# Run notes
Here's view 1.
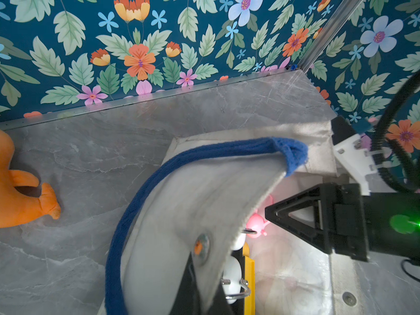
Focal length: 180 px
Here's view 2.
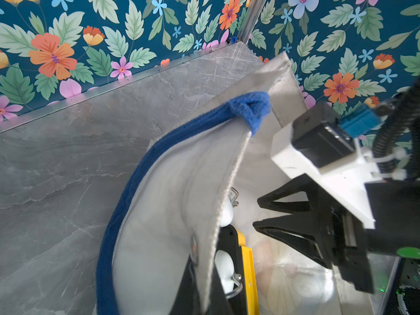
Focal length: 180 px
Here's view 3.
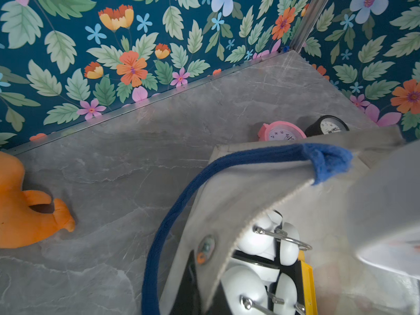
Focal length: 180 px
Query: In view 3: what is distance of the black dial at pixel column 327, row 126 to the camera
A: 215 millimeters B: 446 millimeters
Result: B
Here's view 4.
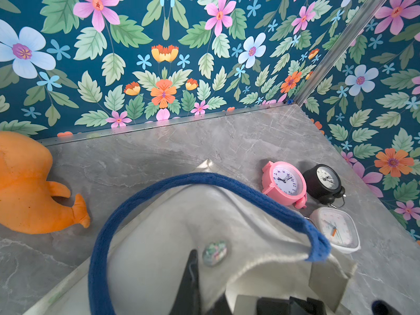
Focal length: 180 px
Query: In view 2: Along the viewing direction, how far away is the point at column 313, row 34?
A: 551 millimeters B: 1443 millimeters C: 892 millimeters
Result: A
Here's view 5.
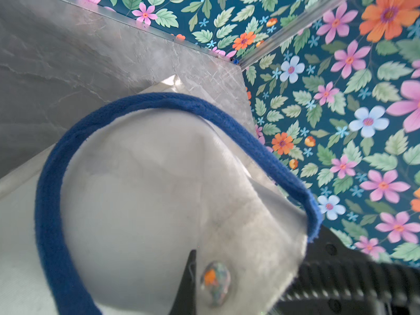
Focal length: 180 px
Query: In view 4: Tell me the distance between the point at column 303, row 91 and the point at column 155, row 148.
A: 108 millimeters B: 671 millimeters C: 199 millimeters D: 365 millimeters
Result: B
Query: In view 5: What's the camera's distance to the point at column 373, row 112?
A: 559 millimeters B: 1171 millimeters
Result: A
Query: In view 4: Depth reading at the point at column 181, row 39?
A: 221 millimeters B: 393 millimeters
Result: B
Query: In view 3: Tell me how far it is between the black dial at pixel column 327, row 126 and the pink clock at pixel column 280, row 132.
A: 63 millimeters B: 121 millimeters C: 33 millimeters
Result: B
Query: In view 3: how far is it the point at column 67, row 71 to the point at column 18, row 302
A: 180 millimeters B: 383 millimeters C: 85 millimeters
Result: B
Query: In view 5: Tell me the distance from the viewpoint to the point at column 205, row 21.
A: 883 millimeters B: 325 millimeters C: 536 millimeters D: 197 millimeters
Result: C
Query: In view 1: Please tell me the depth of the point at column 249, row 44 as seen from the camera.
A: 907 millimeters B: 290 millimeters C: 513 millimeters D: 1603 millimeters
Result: C
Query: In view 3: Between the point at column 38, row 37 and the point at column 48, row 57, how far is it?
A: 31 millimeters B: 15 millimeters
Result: A
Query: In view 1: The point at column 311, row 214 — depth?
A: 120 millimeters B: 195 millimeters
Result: B
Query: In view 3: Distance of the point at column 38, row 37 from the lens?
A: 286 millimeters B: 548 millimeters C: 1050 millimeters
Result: A
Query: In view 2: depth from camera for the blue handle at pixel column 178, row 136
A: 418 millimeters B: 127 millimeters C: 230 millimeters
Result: B
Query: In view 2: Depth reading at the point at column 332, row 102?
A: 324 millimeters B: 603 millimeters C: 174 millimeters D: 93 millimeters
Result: B
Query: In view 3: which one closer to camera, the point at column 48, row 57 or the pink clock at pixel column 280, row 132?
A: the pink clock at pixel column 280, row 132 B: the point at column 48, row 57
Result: B
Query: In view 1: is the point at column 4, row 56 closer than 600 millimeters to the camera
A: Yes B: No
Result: A
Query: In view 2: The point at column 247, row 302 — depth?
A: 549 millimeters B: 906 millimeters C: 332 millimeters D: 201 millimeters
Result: D
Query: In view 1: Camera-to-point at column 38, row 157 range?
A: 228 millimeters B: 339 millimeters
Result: B
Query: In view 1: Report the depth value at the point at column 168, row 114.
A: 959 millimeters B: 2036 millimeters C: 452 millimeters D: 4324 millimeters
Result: C
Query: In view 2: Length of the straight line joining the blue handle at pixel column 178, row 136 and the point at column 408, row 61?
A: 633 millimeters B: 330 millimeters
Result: A
